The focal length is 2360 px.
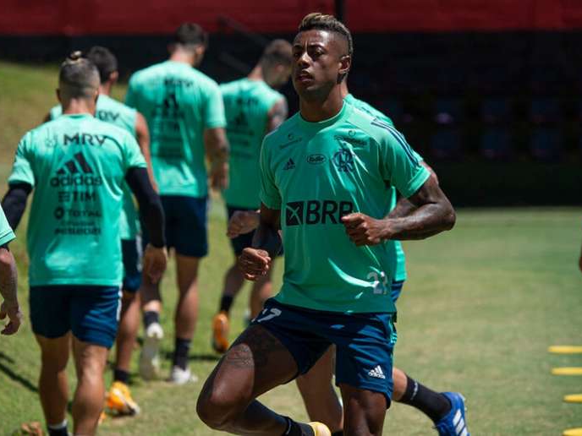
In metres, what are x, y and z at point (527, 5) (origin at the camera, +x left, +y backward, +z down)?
(-5.37, -53.56, -4.84)

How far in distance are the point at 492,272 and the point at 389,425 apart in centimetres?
1416

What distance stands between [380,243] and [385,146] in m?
0.43

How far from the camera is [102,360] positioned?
1287cm

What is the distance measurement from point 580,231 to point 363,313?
27916 mm

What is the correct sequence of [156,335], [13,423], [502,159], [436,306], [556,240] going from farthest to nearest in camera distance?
[502,159] → [556,240] → [436,306] → [156,335] → [13,423]

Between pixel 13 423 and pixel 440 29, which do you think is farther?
pixel 440 29

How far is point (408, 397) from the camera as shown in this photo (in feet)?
42.8

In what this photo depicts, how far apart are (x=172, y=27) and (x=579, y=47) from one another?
929cm

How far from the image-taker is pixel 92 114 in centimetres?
1318

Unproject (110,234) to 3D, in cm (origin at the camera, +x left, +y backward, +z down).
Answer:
(99, -1293, 9)

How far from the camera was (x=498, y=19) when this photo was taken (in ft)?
176

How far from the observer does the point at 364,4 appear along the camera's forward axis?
53.8 metres

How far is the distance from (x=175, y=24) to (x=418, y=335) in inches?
1310

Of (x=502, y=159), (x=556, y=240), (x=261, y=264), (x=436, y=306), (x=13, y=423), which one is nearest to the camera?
(x=261, y=264)

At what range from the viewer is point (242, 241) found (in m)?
19.8

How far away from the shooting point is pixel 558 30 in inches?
2106

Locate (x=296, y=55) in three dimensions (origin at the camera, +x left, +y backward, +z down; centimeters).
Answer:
(-2, -1036, -72)

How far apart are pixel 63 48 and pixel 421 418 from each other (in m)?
40.2

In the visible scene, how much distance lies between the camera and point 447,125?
51.6 meters

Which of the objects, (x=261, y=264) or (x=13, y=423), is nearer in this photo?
(x=261, y=264)

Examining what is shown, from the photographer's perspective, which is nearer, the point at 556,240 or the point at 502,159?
the point at 556,240

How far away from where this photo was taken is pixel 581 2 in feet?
177
